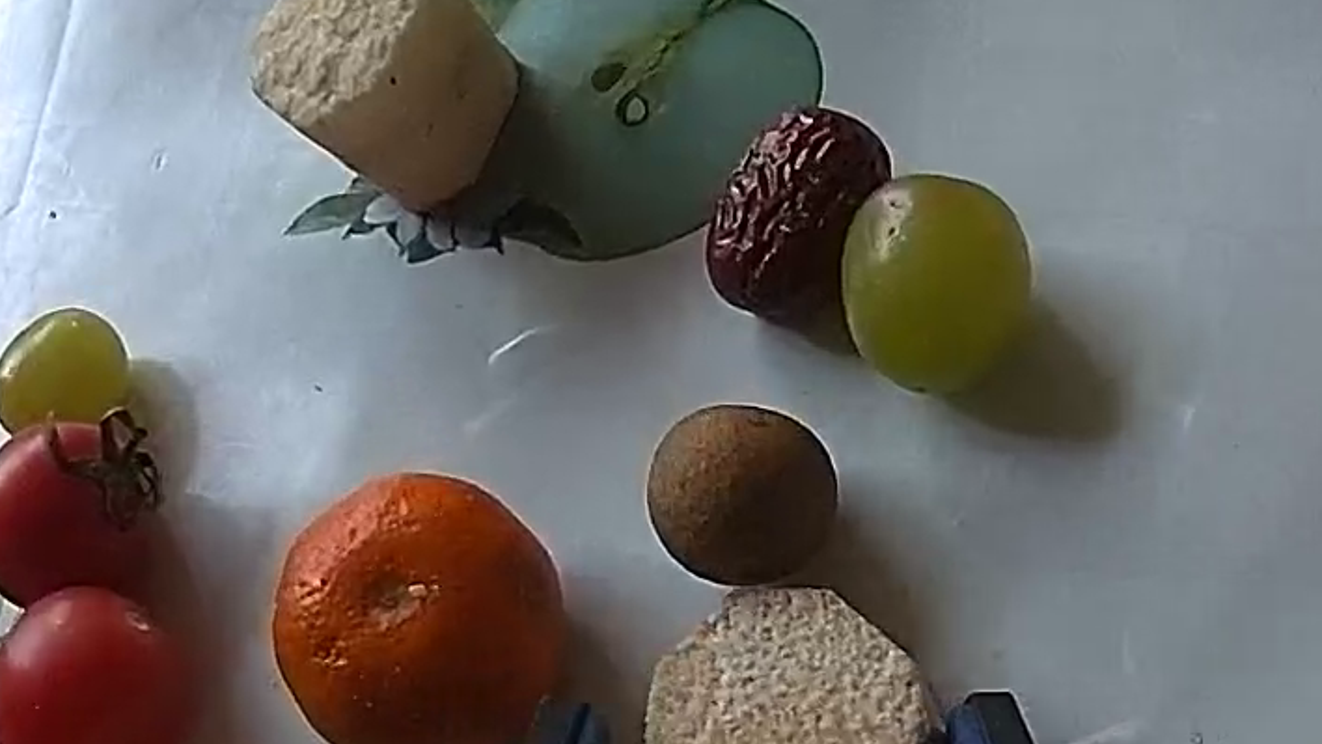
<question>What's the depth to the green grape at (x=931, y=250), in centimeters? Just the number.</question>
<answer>13.1</answer>
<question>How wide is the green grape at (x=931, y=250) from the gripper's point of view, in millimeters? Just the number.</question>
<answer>23</answer>
